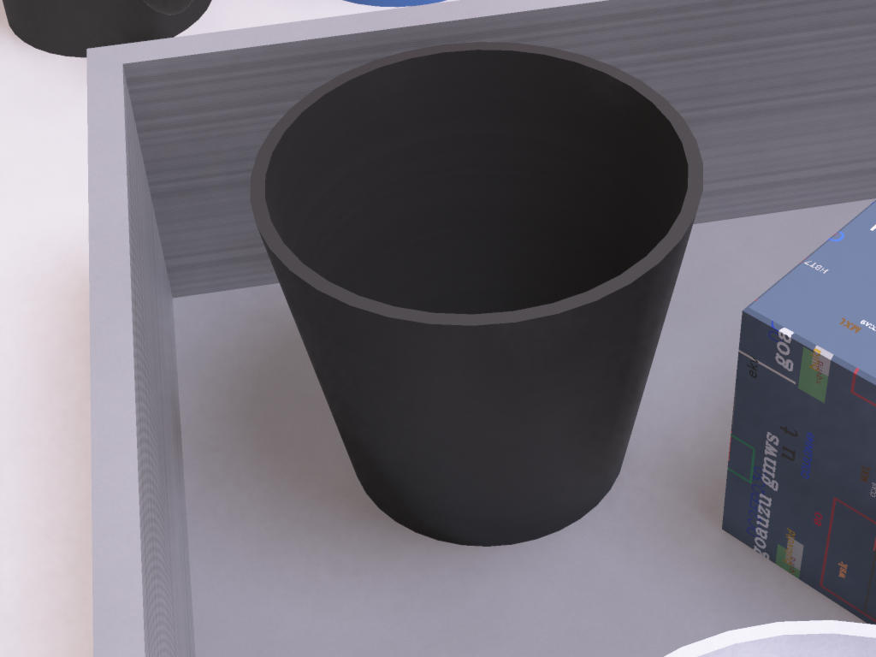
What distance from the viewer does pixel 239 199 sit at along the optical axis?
1.387ft

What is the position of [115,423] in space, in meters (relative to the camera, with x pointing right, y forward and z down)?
(-0.058, 0.309, 0.017)

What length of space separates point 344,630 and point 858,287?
127mm

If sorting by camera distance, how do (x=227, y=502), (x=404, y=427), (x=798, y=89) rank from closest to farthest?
(x=404, y=427), (x=227, y=502), (x=798, y=89)

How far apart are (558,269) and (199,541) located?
103 millimetres

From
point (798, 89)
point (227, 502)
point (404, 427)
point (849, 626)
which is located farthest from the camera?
point (798, 89)

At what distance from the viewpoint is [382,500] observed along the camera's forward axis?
380 millimetres

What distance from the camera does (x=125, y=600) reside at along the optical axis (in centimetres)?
28.0

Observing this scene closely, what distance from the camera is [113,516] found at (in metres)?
0.293

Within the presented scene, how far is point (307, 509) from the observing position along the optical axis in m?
0.387

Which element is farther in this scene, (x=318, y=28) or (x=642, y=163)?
(x=318, y=28)

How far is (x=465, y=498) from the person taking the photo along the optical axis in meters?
0.361

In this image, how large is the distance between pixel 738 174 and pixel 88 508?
18.3cm

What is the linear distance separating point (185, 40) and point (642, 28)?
0.351 feet

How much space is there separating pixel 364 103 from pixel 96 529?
12.5 cm

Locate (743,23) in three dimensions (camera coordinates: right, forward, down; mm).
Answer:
(73, 410, -73)

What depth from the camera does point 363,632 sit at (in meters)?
0.361

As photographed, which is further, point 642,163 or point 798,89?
point 798,89

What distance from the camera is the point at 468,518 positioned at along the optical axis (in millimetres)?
368

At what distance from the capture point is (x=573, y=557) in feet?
1.224

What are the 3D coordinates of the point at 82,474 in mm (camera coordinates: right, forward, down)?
(-83, 402, 34)
